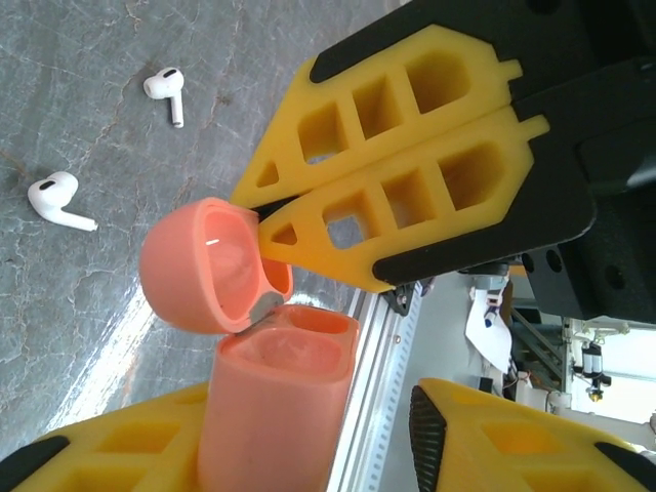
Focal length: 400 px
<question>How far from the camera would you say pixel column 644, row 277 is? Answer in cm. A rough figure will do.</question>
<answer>9</answer>
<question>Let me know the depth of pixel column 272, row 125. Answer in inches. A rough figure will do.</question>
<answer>3</answer>
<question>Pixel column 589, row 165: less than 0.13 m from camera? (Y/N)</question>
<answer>Y</answer>
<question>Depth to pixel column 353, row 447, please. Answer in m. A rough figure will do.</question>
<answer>0.41</answer>
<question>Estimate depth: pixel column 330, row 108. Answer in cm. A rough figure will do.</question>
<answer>8</answer>
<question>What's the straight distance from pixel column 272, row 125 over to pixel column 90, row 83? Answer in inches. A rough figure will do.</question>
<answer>7</answer>
